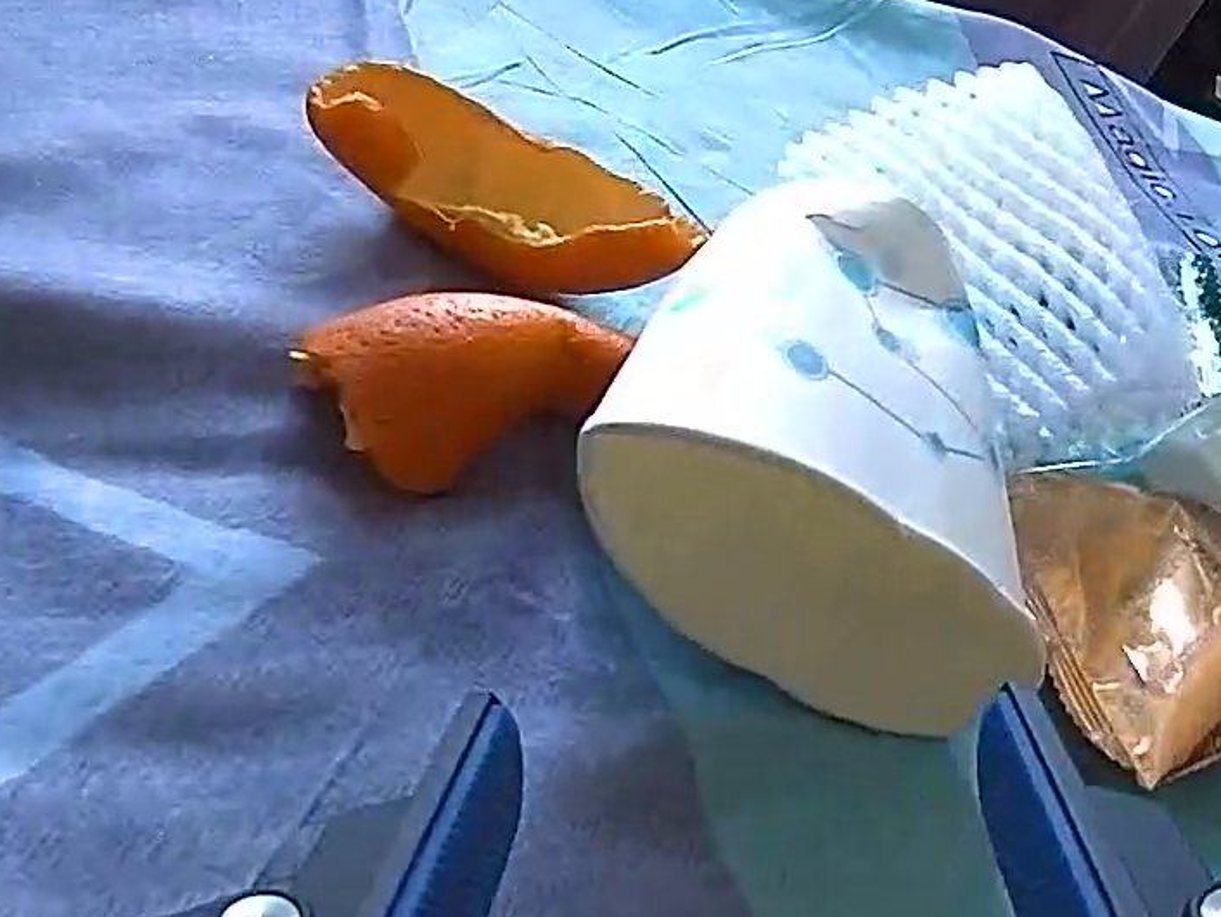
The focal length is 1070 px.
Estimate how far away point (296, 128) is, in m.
0.21
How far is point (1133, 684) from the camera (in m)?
0.19
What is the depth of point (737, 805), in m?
0.15
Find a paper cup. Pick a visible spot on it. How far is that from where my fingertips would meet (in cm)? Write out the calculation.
Where the fingertips would meet: at (747, 717), depth ≈ 13.1 cm
Paper cup: at (784, 462), depth ≈ 13.4 cm
Ahead = object depth - fingertip depth = 13.4 - 13.1 = 0.3 cm
Right of the fingertips ≈ 0.5 cm
Down from the fingertips ≈ -3.2 cm
Straight-line distance = √(ahead² + right² + down²) = √(0.3² + 0.5² + (-3.2)²) = 3.3 cm
